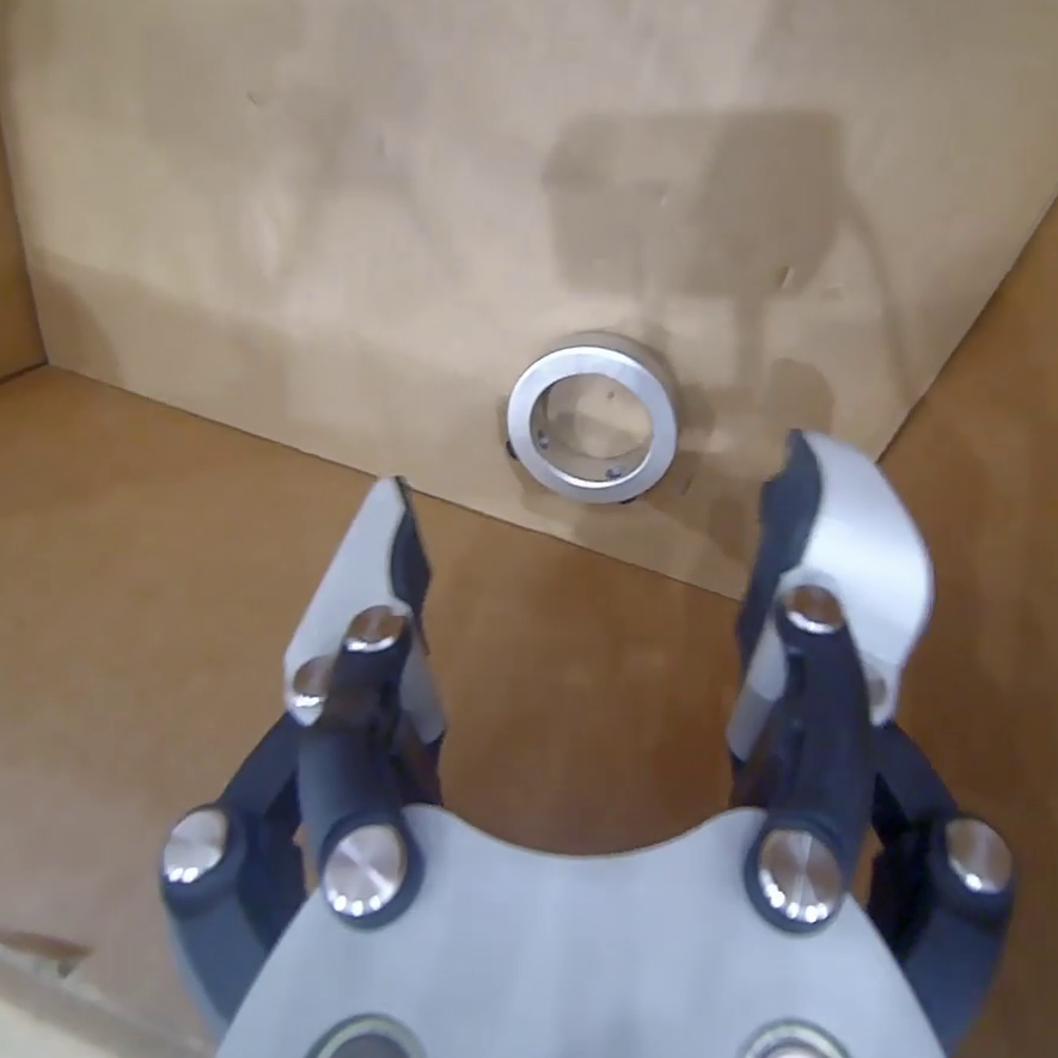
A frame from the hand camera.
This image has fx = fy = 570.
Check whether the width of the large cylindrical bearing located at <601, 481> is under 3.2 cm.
Nope
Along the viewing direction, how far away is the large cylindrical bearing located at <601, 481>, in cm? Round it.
18
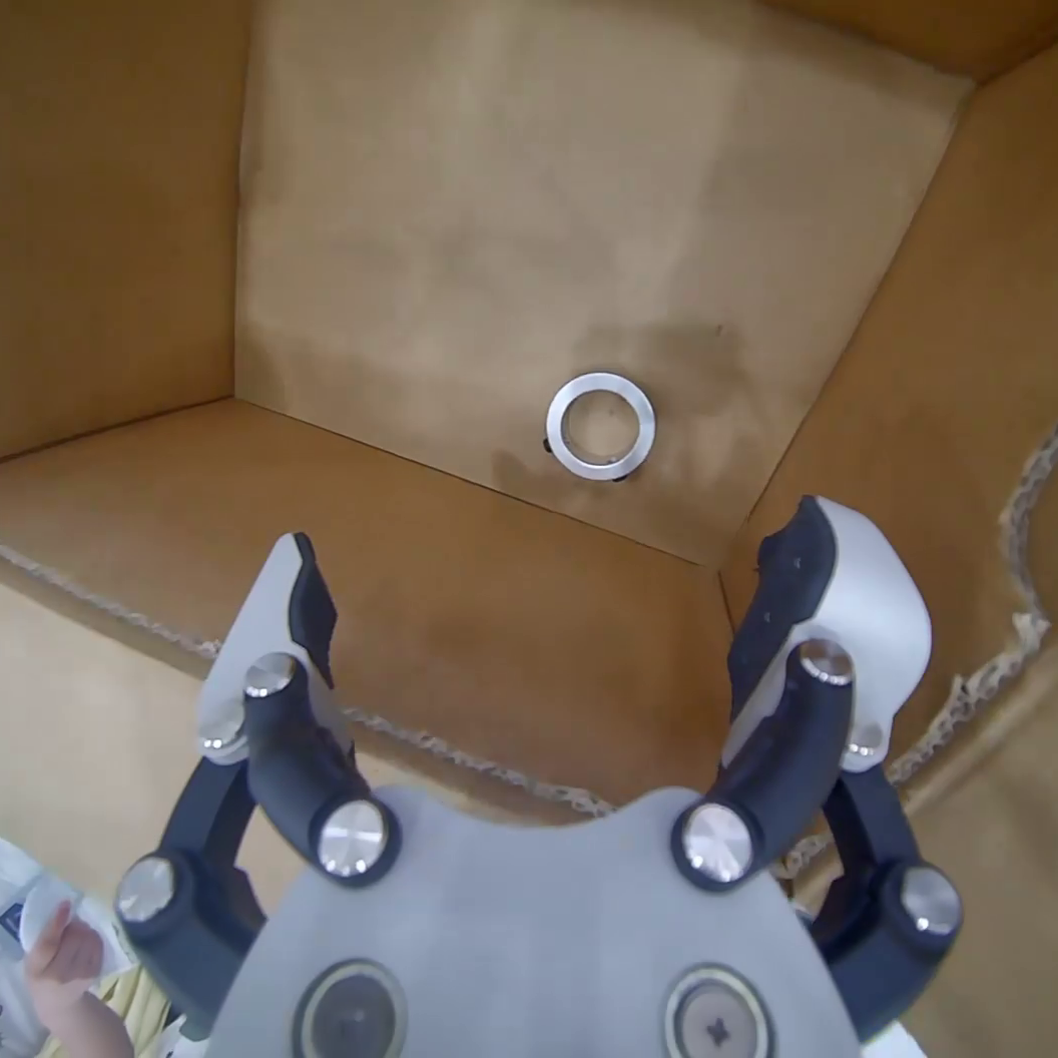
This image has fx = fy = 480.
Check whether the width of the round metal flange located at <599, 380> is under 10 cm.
Yep
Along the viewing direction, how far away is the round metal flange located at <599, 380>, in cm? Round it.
21
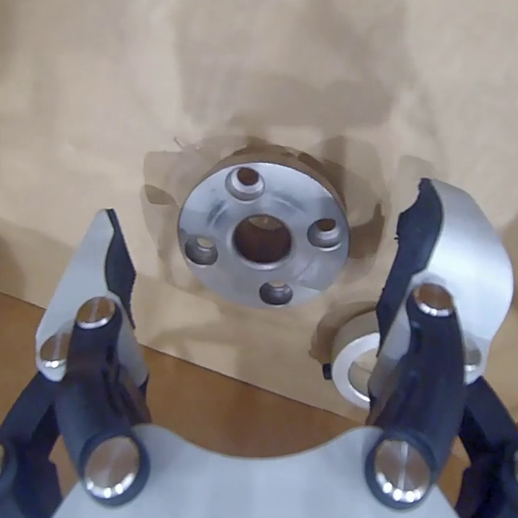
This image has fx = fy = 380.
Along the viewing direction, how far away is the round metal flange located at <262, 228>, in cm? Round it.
13
